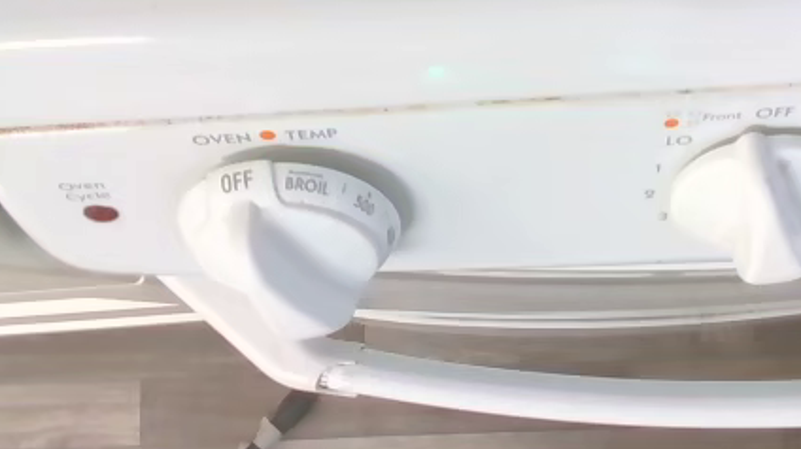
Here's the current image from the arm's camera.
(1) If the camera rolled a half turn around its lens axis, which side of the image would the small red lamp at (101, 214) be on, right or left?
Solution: right
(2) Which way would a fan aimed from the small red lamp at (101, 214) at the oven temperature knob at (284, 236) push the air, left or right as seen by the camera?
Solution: right
